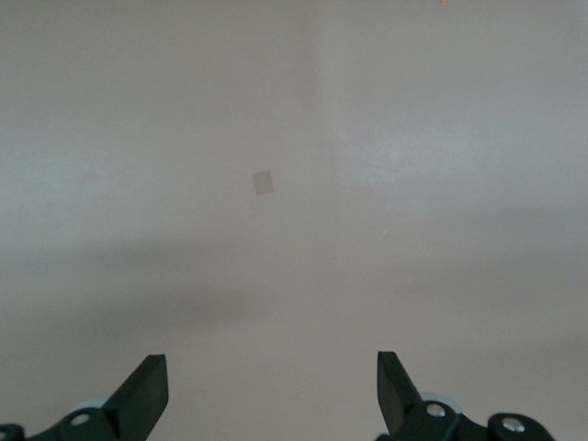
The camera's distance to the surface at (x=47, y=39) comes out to 17.3 inches.
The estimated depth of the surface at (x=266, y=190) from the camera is 18.6 inches.
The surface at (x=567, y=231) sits 19.8 inches from the camera.
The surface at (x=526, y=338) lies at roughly 20.3 inches from the camera.
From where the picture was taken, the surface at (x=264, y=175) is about 18.5 inches away.
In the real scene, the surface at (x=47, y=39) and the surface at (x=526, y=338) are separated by 29.9 inches, point to point.
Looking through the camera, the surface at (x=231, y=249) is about 18.8 inches away.
